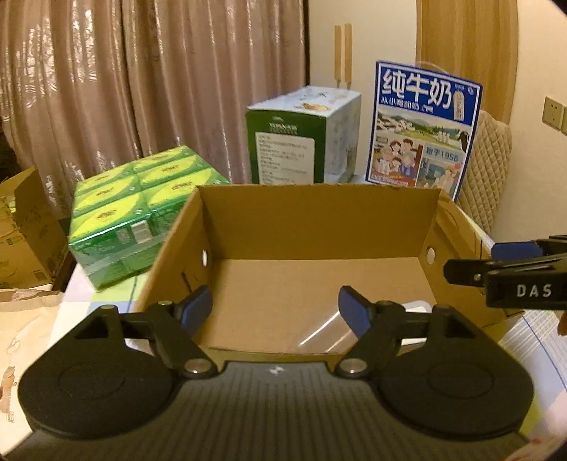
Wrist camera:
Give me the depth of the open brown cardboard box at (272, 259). ~39.5 cm
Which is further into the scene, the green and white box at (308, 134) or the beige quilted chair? the beige quilted chair
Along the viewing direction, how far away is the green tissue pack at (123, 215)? ~33.7 cm
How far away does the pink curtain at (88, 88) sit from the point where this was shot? ~94.4 cm
